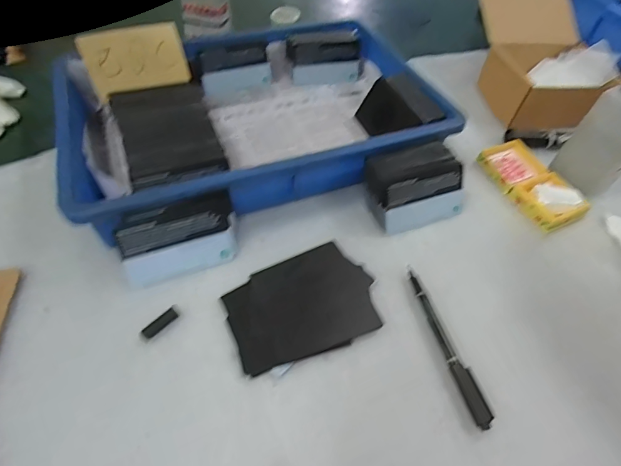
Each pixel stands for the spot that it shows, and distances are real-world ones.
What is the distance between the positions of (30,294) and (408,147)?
1.149ft

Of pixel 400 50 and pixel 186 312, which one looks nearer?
pixel 186 312

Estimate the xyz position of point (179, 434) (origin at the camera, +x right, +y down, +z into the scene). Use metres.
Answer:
(-0.087, 0.134, 0.265)

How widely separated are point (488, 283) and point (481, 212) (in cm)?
7.7

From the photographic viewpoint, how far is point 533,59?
513 millimetres

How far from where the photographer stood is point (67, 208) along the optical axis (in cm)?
30.0

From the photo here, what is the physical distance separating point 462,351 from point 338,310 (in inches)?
3.92

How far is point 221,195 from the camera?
336 millimetres

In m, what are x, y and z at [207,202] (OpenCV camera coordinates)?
(-0.086, -0.025, 0.332)

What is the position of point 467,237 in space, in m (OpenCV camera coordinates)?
(0.148, 0.004, 0.375)

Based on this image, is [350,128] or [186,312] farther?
[350,128]

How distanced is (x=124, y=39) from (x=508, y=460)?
1.586 ft

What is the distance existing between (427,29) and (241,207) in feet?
2.436

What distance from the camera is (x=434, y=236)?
0.373m

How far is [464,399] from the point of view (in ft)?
0.939

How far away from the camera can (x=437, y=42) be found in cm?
88.8

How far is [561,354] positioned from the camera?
31.5 centimetres

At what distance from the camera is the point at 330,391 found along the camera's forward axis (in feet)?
0.931

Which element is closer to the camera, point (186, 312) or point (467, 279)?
point (186, 312)

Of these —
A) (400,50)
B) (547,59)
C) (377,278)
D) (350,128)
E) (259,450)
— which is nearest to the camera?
(259,450)

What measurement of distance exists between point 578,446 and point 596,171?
0.842 ft

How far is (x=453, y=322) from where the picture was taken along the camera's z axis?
1.048ft

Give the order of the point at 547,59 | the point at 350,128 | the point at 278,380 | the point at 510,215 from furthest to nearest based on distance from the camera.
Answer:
the point at 547,59, the point at 350,128, the point at 510,215, the point at 278,380
